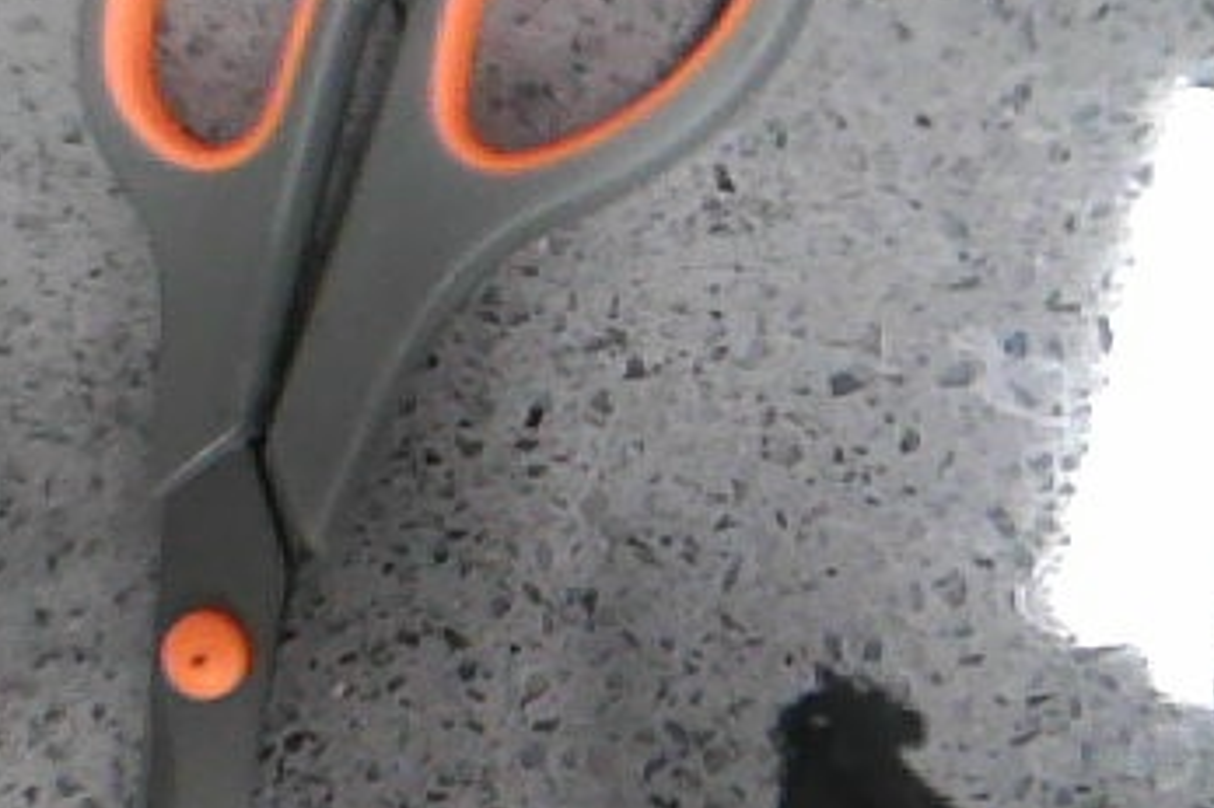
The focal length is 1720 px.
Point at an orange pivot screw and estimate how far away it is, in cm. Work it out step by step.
Pixel: (204, 648)
Edges: (206, 610), (206, 701)
Apparent size = 701 - 610 = 91 px
True size ≈ 1.0 cm
Depth = focal length · true size / apparent size = 1720 · 1.0 / 91 = 18.9 cm
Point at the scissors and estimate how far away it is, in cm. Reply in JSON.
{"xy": [313, 274], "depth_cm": 19.7}
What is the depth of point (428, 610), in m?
0.20
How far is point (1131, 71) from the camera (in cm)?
18.4
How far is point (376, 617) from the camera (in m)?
0.20
